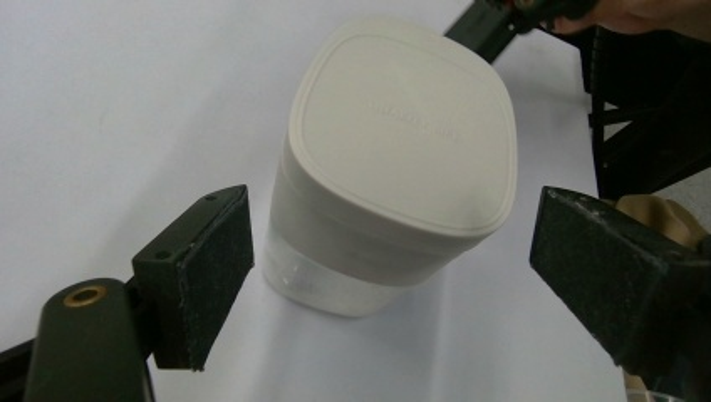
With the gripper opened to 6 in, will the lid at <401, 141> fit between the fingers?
Yes
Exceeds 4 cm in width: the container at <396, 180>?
Yes
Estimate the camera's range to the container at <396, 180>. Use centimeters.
10.5
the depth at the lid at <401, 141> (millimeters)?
112
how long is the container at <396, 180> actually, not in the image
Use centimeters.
13.2
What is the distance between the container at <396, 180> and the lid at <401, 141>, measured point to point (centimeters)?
1.4
